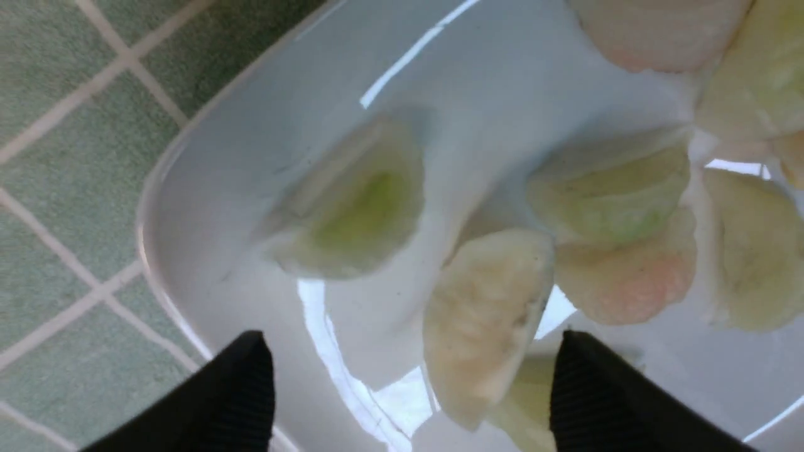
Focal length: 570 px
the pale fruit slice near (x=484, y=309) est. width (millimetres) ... 31
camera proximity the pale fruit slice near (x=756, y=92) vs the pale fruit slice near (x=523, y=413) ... pale fruit slice near (x=756, y=92)
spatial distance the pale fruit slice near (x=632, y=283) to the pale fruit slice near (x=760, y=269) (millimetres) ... 39
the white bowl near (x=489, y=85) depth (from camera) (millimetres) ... 145
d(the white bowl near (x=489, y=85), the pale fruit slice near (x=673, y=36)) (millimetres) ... 46
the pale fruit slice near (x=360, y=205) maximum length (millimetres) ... 48
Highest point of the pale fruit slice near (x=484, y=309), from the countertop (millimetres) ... 21
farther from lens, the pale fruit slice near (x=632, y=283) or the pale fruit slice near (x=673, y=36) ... pale fruit slice near (x=632, y=283)
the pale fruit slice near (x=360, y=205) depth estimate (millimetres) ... 146
